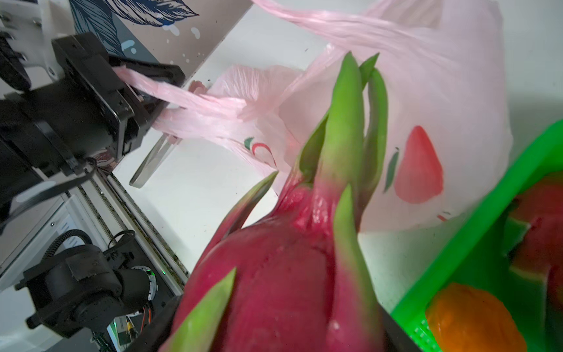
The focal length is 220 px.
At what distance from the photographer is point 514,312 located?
0.245 meters

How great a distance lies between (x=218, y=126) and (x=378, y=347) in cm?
18.7

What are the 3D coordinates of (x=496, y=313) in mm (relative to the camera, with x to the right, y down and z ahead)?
(192, 116, 203)

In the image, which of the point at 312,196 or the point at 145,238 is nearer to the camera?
the point at 312,196

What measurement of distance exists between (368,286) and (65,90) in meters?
0.236

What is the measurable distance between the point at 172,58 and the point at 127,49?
3.91 inches

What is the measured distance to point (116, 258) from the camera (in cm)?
37.5

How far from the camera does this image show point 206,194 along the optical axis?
0.395 m

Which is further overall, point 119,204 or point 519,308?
point 119,204

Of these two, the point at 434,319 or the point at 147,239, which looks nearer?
the point at 434,319

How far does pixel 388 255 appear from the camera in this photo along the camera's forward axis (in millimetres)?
298

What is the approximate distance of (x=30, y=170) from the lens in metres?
0.147

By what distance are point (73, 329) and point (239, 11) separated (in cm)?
69.4

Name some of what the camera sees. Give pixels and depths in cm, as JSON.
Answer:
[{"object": "orange fruit", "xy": [475, 329], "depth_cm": 20.0}]

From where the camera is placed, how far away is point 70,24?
0.611ft

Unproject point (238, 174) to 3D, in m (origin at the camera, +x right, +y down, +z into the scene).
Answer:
(-0.078, -0.003, 0.393)

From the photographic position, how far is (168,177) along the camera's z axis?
0.427 meters

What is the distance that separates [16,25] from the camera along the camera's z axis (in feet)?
0.537
